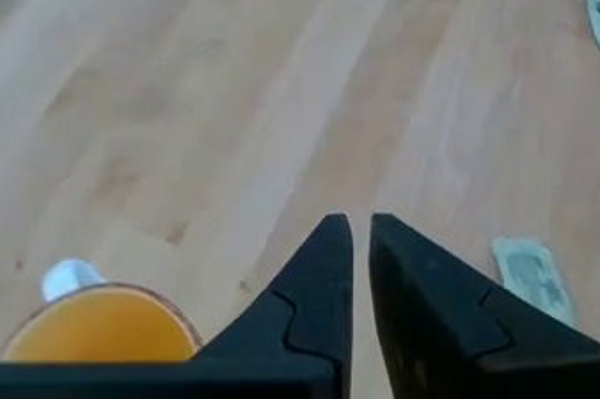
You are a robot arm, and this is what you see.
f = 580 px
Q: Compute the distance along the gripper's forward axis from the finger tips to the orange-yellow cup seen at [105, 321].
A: The orange-yellow cup seen at [105, 321]: 0.086 m.
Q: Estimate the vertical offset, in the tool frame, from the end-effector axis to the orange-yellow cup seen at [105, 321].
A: The gripper should go 0.089 m down.
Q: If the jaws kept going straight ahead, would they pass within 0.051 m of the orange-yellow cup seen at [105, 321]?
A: no
